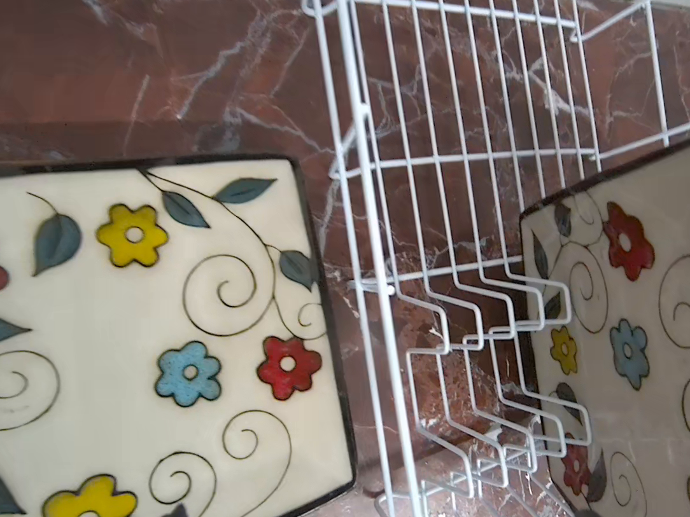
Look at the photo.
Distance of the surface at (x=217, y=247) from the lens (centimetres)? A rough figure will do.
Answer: 27 cm
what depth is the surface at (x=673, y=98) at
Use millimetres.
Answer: 476 mm
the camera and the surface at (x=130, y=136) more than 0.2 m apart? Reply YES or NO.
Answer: YES
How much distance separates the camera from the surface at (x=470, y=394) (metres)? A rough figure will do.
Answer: 0.34 m
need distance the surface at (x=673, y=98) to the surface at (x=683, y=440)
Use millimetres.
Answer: 442 mm
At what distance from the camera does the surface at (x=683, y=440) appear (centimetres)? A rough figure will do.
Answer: 18 cm
